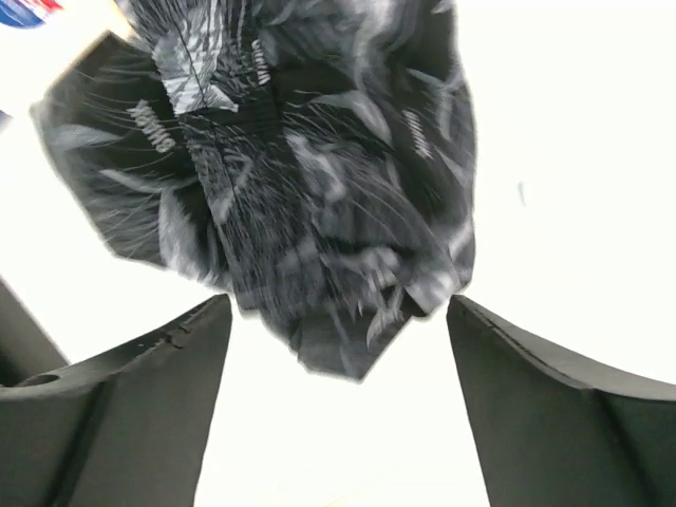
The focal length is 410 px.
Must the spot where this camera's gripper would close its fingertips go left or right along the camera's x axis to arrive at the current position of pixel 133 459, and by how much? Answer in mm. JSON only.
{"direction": "left", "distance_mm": 40}

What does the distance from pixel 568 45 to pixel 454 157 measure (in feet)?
0.431

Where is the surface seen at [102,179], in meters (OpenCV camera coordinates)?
(-0.108, -0.034, 0.184)

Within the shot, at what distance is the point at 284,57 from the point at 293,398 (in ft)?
0.704

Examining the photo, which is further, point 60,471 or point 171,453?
point 171,453

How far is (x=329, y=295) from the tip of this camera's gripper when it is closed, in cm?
5.7

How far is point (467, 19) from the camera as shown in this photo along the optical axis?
24.4 cm

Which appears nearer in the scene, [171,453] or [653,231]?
[171,453]

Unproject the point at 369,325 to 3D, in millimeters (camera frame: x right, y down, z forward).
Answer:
(15, 38, 225)

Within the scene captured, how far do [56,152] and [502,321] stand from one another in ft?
0.643

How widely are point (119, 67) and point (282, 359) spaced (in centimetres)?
18.8

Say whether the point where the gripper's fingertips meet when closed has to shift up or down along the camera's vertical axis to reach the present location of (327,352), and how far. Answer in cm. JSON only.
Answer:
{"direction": "down", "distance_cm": 3.5}

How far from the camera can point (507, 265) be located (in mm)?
302

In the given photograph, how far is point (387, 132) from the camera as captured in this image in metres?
0.192

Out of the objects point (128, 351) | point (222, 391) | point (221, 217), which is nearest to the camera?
point (128, 351)

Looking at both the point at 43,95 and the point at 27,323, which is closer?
the point at 43,95

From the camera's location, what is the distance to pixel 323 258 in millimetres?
195

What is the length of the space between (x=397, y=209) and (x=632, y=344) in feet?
0.997

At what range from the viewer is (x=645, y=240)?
1.093 ft

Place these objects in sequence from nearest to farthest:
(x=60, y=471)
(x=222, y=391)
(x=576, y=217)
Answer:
(x=60, y=471), (x=222, y=391), (x=576, y=217)

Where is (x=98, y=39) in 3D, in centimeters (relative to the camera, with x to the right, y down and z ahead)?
(-10.7, -9.5, 17.8)

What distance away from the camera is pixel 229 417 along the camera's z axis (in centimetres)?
27.6

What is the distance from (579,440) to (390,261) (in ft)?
0.446

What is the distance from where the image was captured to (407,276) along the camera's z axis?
20.1cm

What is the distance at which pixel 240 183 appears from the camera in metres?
0.178

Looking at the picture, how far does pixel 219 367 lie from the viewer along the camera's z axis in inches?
5.25

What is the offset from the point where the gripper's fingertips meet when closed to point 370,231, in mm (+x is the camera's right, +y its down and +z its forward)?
(14, -28, 44)
